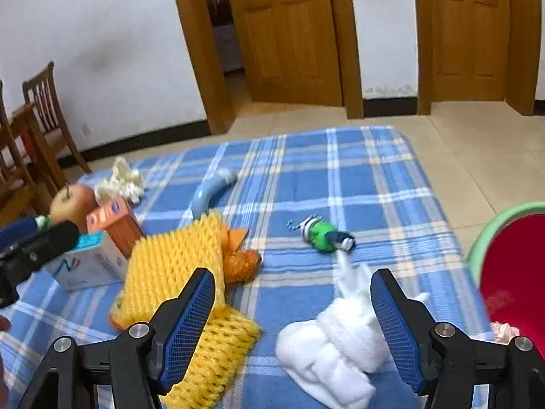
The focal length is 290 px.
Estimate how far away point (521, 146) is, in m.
1.24
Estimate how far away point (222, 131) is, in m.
1.84
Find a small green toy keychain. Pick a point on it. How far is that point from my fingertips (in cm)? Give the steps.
Where the fingertips would meet: pixel (297, 277), depth ≈ 12.9 cm
Small green toy keychain: pixel (318, 231), depth ≈ 21.2 cm
Forward = object depth − fingertip depth = 21.2 − 12.9 = 8.3 cm
Right of the fingertips ≈ 1.6 cm
Down from the fingertips ≈ -1.2 cm
Total distance = √(forward² + right² + down²) = √(8.3² + 1.6² + (-1.2)²) = 8.5 cm
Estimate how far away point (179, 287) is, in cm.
16.3
